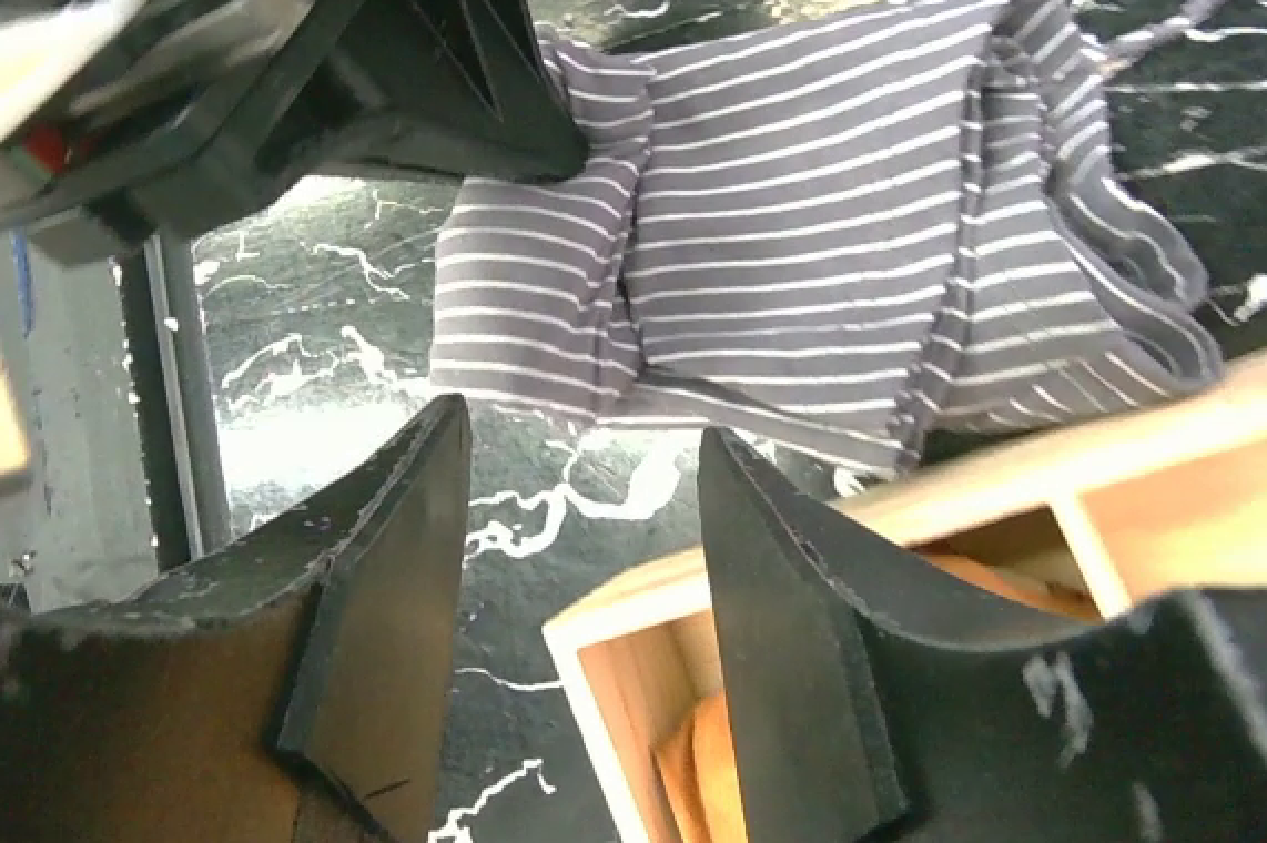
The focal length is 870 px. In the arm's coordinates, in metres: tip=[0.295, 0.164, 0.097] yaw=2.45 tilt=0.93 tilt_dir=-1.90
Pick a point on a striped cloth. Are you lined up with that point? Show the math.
Striped cloth: at (850, 234)
Going straight down, the gripper lands at: (715, 403)
Error right in the image ≈ 0.034 m
Error up in the image ≈ 0.041 m
Image right, in the arm's axes = (cos(yaw), sin(yaw)) = (cos(2.45), sin(2.45)) = (-0.770, 0.638)
Image up, in the arm's axes = (-sin(yaw), cos(yaw)) = (-0.638, -0.770)
Move = error right × image right + error up × image up = 0.034 × (-0.770, 0.638) + 0.041 × (-0.638, -0.770) = (-0.052, -0.010) m
New position = tip + move = (0.295, 0.164) + (-0.052, -0.010) = (0.243, 0.154) m
Length of the move = √((-0.052)² + (-0.010)²) = 0.053 m
Lined up (within 0.02 m)? 0.053 ≥ 0.02, so no
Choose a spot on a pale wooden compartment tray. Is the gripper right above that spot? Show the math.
Pale wooden compartment tray: at (1132, 506)
Going straight down, the gripper lands at: (715, 403)
Error right in the image ≈ 0.092 m
Error up in the image ≈ -0.020 m
Image right, in the arm's axes = (cos(yaw), sin(yaw)) = (cos(2.45), sin(2.45)) = (-0.770, 0.638)
Image up, in the arm's axes = (-sin(yaw), cos(yaw)) = (-0.638, -0.770)
Move = error right × image right + error up × image up = 0.092 × (-0.770, 0.638) + (-0.020) × (-0.638, -0.770) = (-0.058, 0.074) m
New position = tip + move = (0.295, 0.164) + (-0.058, 0.074) = (0.237, 0.238) m
Length of the move = √((-0.058)² + 0.074²) = 0.094 m
Lined up (within 0.02 m)? 0.094 ≥ 0.02, so no
